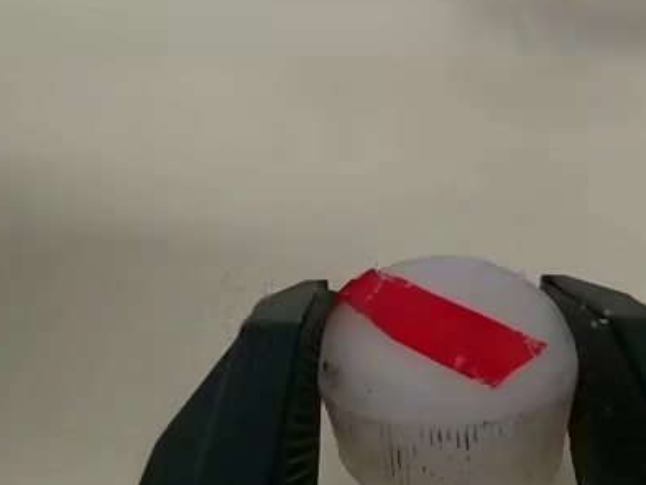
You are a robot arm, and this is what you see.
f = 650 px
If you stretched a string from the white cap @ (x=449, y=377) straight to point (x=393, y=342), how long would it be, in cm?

Approximately 0.8 centimetres

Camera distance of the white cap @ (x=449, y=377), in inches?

Approximately 2.9 inches

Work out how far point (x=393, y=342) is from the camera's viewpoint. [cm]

Approximately 7.8 centimetres

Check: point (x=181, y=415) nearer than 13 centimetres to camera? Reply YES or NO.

YES

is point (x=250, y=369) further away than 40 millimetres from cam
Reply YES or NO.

YES

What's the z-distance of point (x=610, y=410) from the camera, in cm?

Approximately 7.0 centimetres

